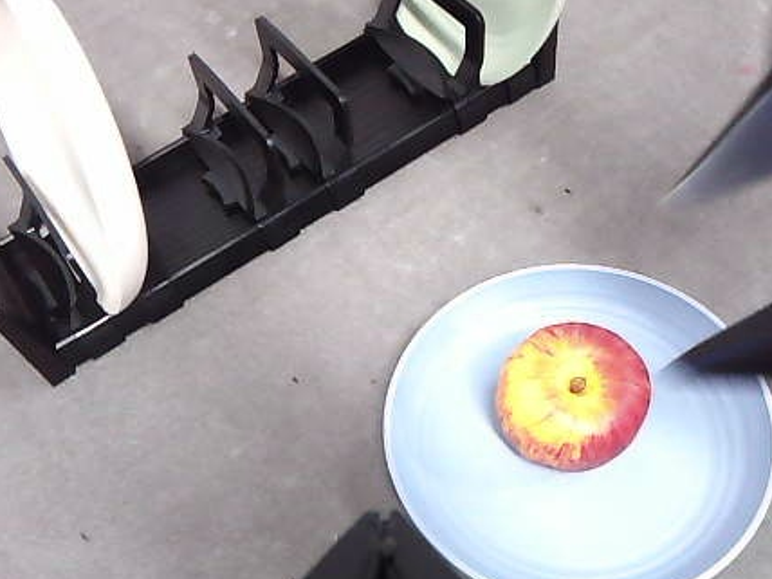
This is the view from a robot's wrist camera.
Before I do anything, I need to know how wide the apple is. I need it in inches. Just the number. 3.0
How much distance separates the camera from the apple? I need it in inches. Just the number. 16.1
